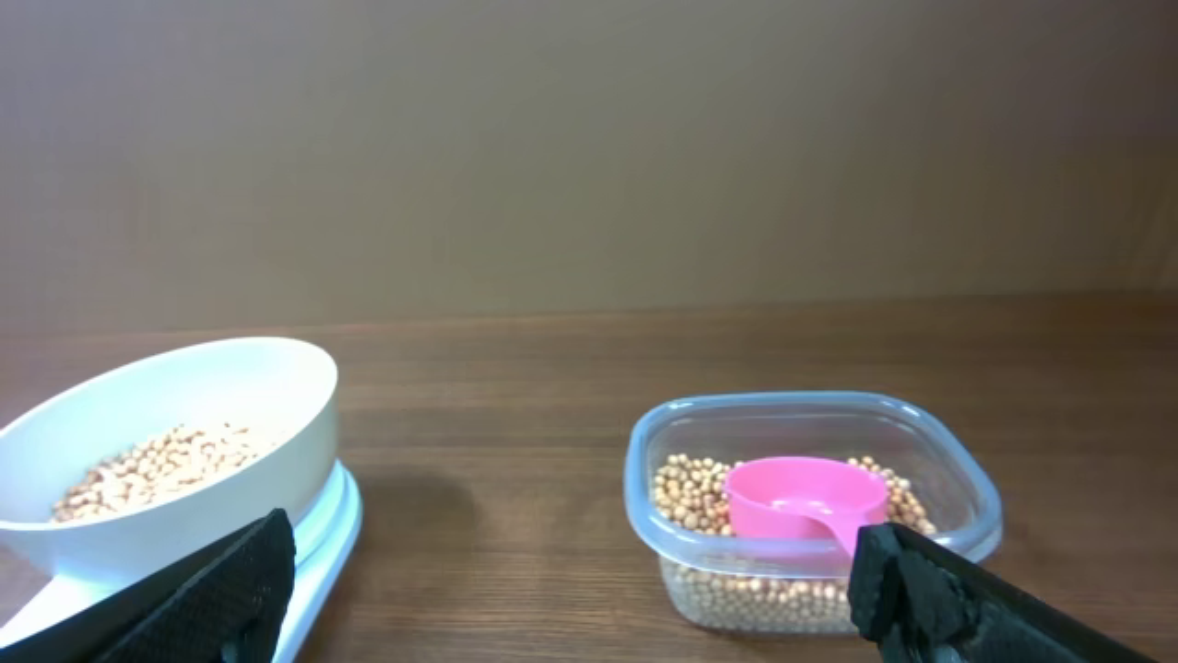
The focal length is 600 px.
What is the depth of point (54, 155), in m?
0.60
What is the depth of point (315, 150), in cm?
58.2
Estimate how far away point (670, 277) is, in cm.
61.8
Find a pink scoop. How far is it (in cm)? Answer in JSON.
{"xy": [799, 498], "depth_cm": 31.3}
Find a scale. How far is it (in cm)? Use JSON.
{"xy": [328, 525], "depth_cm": 32.8}
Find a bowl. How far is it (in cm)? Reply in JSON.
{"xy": [243, 380], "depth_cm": 38.3}
